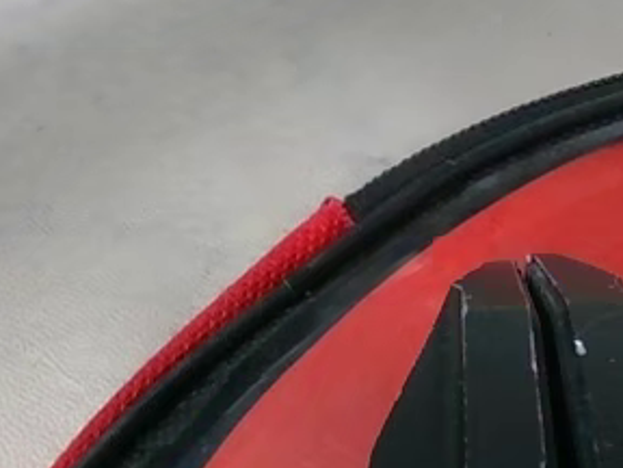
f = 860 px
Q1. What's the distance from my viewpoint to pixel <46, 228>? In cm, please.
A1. 14.8 cm.

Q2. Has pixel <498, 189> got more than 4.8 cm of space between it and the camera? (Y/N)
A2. Y.

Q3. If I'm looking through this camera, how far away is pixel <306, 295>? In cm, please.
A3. 11.0 cm.

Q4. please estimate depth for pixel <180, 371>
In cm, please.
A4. 10.5 cm.

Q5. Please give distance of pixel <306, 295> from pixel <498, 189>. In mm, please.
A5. 29 mm.

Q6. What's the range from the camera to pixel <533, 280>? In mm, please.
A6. 96 mm.

